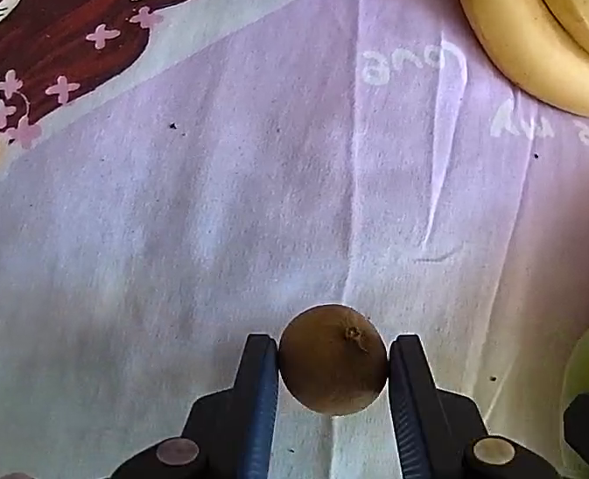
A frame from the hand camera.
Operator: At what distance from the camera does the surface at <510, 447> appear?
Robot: 7.7 centimetres
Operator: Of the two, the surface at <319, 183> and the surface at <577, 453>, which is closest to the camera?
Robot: The surface at <577, 453>
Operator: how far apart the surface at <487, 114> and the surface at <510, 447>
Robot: 16.9 centimetres
